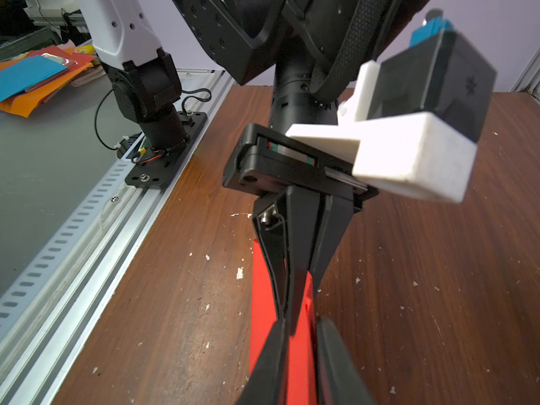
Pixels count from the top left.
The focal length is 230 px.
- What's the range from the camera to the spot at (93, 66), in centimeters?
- 78.4 cm from the camera.
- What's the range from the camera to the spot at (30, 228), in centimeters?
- 38.5 cm from the camera.
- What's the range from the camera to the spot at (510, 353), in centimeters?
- 19.7 cm from the camera.
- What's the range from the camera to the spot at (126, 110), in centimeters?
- 39.6 cm from the camera.
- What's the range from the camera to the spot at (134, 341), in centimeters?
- 26.0 cm from the camera.
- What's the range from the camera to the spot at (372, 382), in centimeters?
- 20.2 cm from the camera.
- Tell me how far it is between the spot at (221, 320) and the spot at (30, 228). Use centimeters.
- My estimate is 34.5 cm.
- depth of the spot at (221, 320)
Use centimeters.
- 25.8 cm, roughly.
